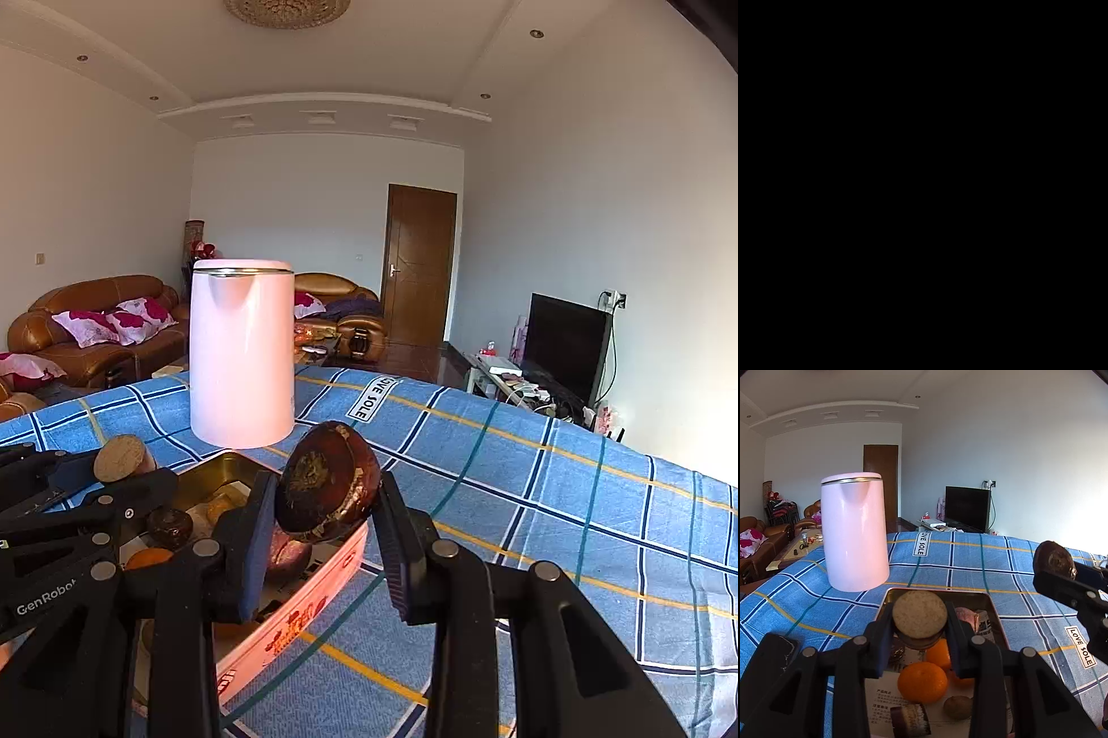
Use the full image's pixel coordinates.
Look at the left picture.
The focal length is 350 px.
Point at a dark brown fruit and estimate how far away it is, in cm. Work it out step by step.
Location: (328, 483)
Endpoints: (303, 542), (353, 429)
Span in pixels = √((353 - 303)² + (542 - 429)²) = 124 px
True span ≈ 4.0 cm
Depth = focal length × true span / span in pixels = 350 × 4.0 / 124 = 11.3 cm
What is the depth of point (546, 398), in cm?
150.7
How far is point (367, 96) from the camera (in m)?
2.591
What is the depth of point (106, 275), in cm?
276.0
